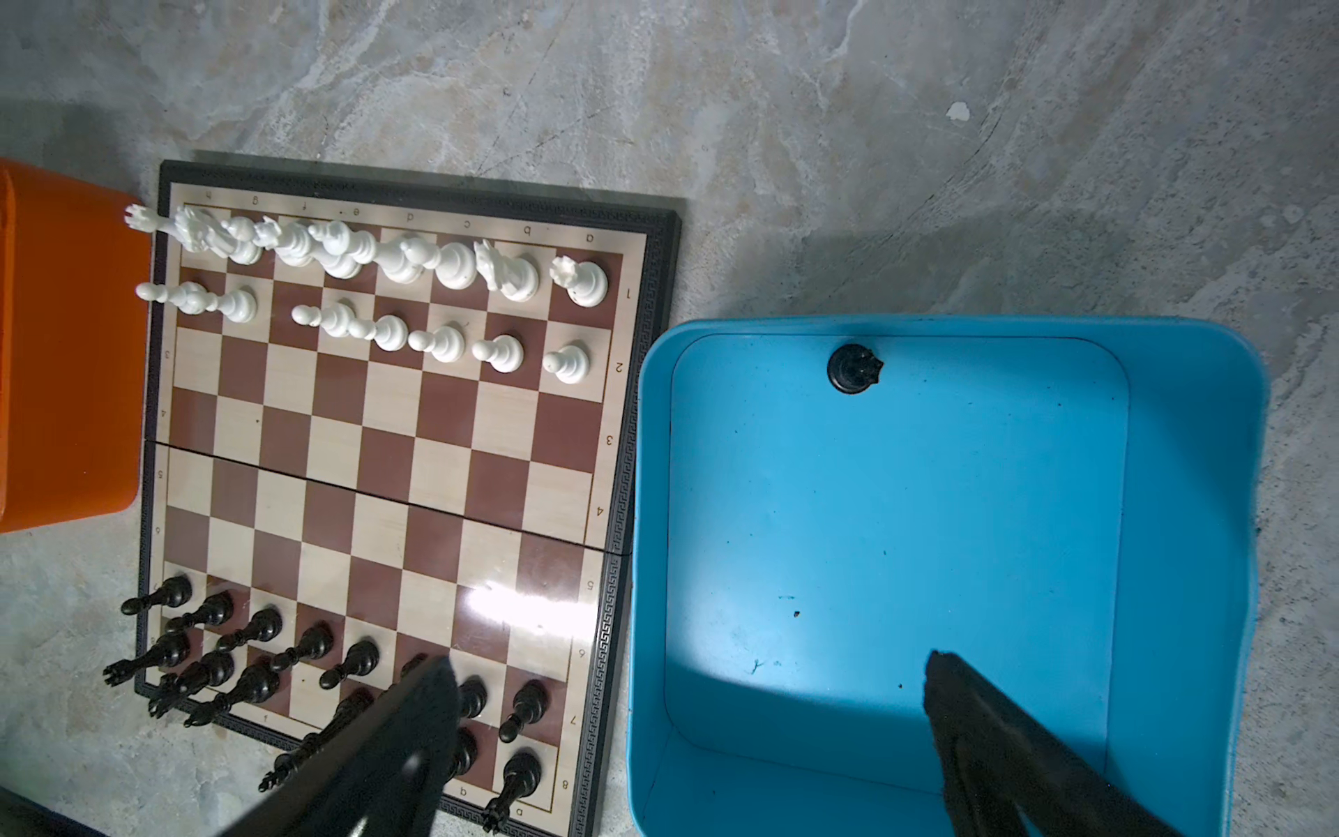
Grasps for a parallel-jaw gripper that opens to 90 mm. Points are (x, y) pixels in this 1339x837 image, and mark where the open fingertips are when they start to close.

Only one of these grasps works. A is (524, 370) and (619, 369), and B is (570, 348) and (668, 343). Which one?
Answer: A

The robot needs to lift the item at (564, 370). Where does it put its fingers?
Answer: [[538, 367], [604, 365]]

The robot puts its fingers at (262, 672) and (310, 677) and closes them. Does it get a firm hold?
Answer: No

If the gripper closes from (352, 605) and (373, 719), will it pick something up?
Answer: Yes

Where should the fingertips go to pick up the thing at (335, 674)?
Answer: [[333, 661], [384, 665]]

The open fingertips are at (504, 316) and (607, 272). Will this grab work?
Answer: No

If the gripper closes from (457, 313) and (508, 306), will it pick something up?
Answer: No

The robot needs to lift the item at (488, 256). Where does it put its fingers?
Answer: [[481, 289], [551, 269]]

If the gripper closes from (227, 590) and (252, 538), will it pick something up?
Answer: No

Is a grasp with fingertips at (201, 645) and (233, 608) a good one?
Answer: No

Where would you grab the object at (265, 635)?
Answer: [[249, 651], [276, 601]]

